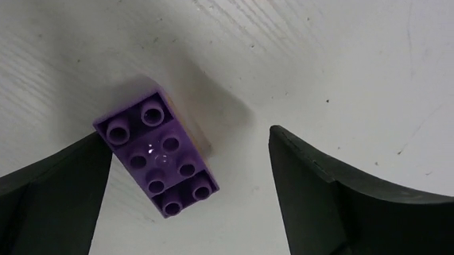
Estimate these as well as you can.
1. Tell me if the purple brick would slide into a 4.5 centimeters opening without touching the sides.
(A) No (B) Yes
B
